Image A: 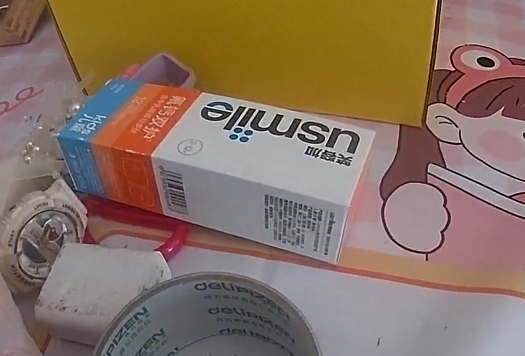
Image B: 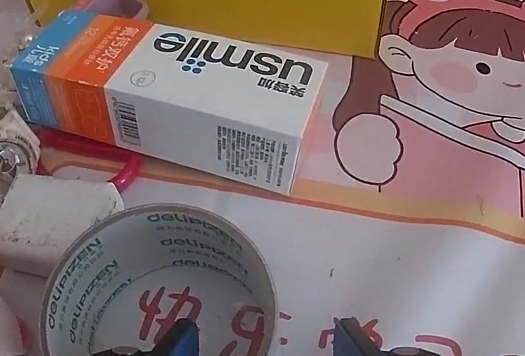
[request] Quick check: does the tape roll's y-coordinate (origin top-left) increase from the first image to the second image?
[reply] No
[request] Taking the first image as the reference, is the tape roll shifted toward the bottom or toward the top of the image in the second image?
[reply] Toward the top
